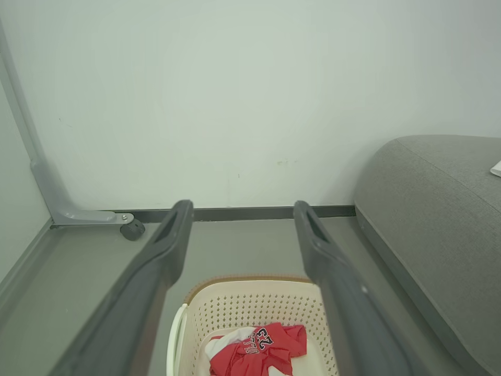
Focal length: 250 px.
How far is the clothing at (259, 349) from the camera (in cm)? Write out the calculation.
True size ≈ 19.1 cm
Opposite edges: (205, 349), (306, 349)
Size in the image = 306 - 205 = 101 px
Distance = focal length × true size / size in the image = 250 × 19.1 / 101 = 47.3 cm
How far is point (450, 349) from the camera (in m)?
0.456
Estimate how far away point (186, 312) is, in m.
0.399
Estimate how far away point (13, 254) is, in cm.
51.0
